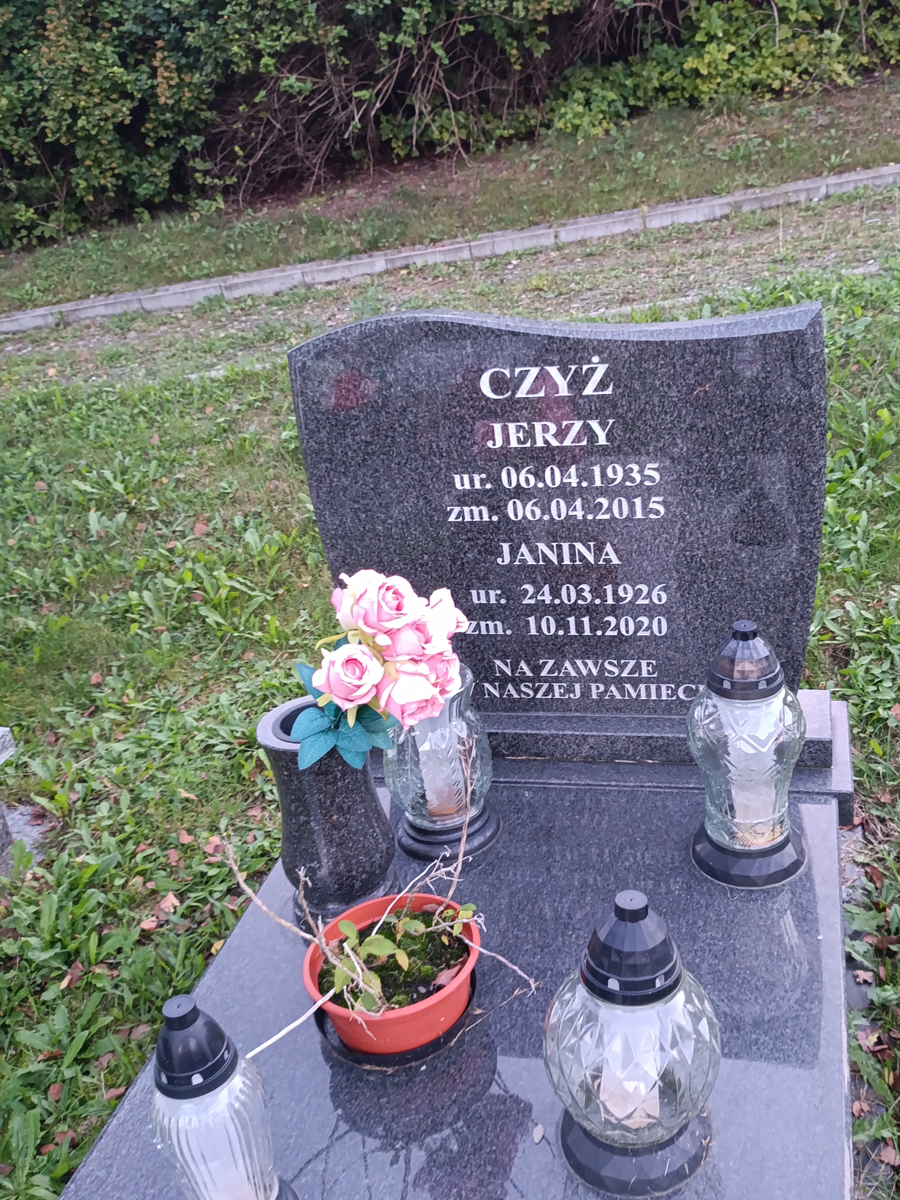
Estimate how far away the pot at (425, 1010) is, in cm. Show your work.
Endpoints: (303, 963), (477, 961)
Actual size: about 19.3 cm
Apparent size = sqrt((477 - 303)^2 + (963 - 961)^2) = 174 px
Focal length: about 1120 px
Distance from the camera = focal length * actual size / apparent size = 1120 * 19.3 / 174 = 124.2 cm
